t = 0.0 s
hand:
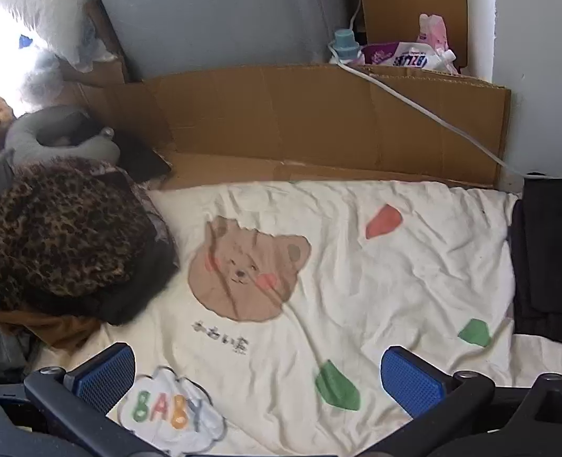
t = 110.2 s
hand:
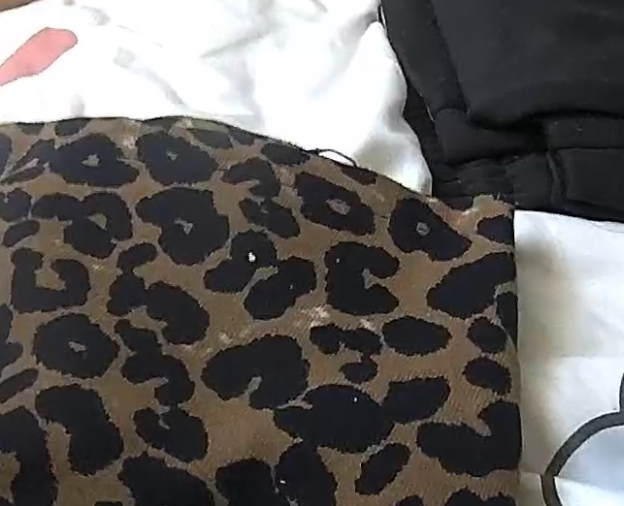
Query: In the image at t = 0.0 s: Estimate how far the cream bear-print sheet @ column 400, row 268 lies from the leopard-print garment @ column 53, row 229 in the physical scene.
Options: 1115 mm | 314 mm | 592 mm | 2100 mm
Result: 592 mm
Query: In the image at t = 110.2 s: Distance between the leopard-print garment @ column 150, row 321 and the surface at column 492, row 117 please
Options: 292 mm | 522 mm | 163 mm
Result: 163 mm
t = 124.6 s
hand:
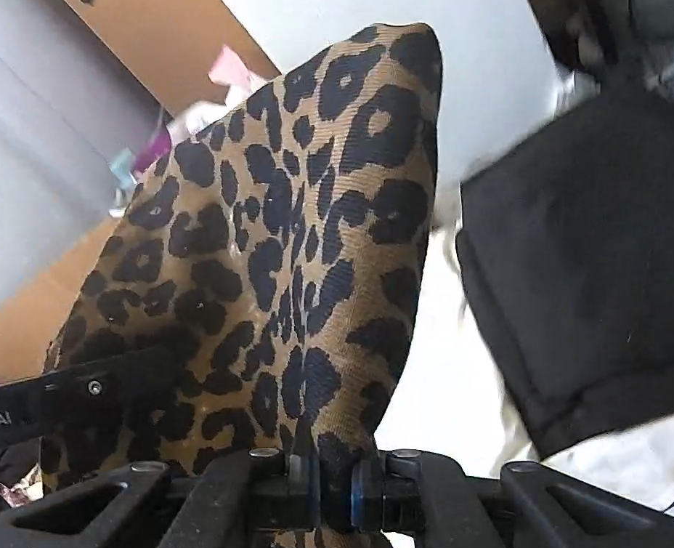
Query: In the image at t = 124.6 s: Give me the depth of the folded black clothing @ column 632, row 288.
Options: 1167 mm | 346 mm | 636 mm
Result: 346 mm
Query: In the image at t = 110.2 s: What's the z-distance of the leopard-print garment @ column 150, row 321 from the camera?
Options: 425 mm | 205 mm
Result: 205 mm
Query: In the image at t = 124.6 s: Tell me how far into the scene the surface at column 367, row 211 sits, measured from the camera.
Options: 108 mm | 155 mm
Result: 108 mm
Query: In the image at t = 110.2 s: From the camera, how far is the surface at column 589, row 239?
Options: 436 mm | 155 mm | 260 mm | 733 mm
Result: 260 mm
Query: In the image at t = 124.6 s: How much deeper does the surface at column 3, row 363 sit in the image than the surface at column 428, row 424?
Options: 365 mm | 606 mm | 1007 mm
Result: 365 mm
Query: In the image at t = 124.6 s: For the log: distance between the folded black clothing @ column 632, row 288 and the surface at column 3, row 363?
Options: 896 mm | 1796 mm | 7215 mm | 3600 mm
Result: 896 mm
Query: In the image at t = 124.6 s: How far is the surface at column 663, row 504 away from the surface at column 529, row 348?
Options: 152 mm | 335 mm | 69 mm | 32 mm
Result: 152 mm
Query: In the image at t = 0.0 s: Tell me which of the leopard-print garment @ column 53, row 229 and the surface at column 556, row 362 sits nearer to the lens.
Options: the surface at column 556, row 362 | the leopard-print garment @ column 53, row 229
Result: the surface at column 556, row 362
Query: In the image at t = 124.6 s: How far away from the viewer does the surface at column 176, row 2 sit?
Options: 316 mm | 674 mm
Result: 674 mm
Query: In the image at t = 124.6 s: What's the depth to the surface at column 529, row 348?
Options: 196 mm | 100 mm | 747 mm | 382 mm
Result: 382 mm
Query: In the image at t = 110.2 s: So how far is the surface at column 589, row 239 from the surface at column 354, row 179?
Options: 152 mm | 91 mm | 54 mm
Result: 91 mm
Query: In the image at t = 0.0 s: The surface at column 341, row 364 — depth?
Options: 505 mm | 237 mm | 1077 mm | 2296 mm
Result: 505 mm
